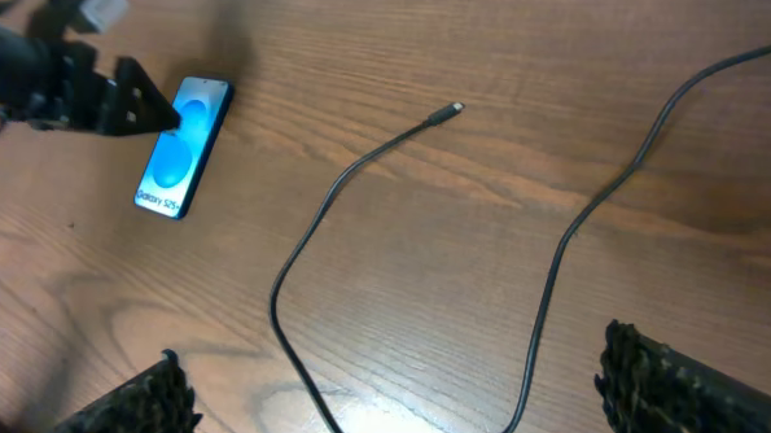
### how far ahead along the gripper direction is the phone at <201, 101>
approximately 15.5 inches

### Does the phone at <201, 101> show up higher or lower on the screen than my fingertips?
higher

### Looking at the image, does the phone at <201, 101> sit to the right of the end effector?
no

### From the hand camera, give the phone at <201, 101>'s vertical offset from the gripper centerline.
up by 0.3 inches

